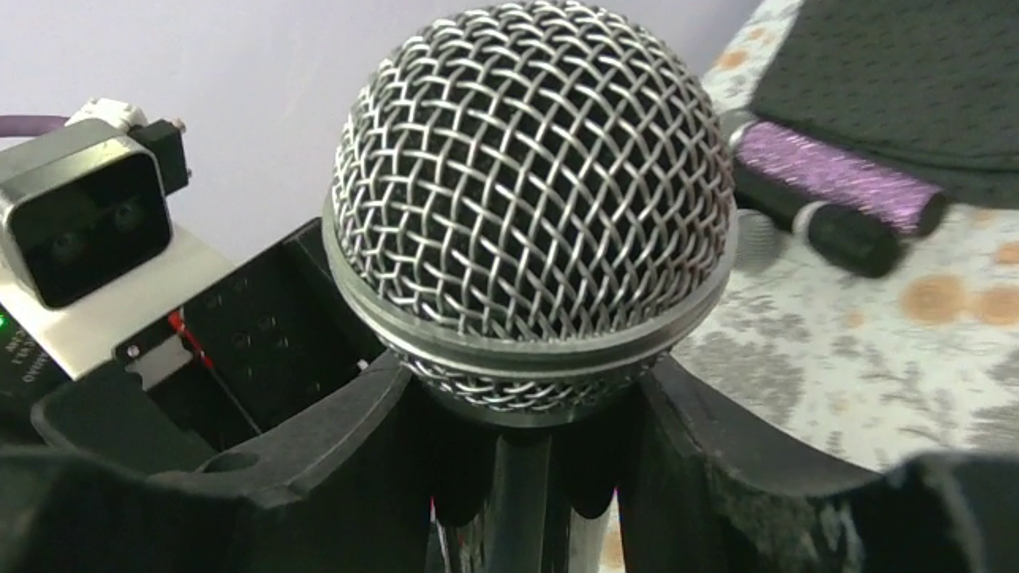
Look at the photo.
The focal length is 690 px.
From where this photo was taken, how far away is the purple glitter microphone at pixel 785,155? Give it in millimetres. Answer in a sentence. The estimated depth of the purple glitter microphone at pixel 785,155 from the camera is 566 millimetres.
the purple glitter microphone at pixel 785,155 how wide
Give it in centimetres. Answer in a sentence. Width-wise, the purple glitter microphone at pixel 785,155 comes in at 4.2 centimetres.
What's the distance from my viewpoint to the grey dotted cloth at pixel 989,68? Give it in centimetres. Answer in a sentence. The grey dotted cloth at pixel 989,68 is at a depth of 51.1 centimetres.
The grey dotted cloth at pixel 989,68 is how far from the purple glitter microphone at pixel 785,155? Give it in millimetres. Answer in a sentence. The straight-line distance between the purple glitter microphone at pixel 785,155 and the grey dotted cloth at pixel 989,68 is 157 millimetres.
